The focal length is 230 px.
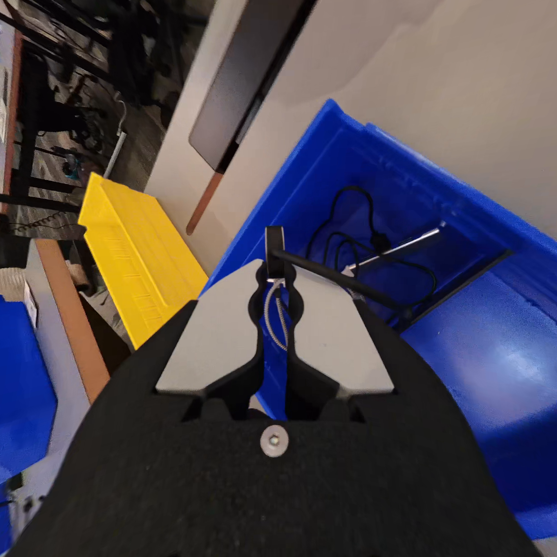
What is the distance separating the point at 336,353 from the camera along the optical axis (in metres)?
0.072

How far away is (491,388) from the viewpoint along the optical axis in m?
0.197

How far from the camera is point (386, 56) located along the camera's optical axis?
22.7cm

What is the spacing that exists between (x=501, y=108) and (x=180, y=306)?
360 millimetres

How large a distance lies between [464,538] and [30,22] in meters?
2.702

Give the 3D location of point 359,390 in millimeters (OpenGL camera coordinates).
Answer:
(22, -30, -63)

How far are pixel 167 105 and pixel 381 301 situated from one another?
2.070 meters

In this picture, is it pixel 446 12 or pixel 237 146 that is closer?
pixel 446 12

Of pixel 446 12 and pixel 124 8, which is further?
pixel 124 8

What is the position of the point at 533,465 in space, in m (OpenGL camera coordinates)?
(0.192, -0.140, -0.175)

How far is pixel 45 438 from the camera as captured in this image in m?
0.422

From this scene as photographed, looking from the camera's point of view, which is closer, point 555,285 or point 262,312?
point 262,312

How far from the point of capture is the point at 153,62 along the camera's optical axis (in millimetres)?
1551

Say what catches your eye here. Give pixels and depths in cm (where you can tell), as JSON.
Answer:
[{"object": "blue bin", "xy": [391, 186]}, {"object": "black USB plug", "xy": [274, 250], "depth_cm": 13.1}, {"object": "braided silver cable", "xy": [267, 314]}]

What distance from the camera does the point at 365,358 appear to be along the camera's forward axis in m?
0.071

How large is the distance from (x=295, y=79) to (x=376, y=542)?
1.226ft

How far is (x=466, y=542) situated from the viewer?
3.7cm

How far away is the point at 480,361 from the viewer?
20.0 centimetres
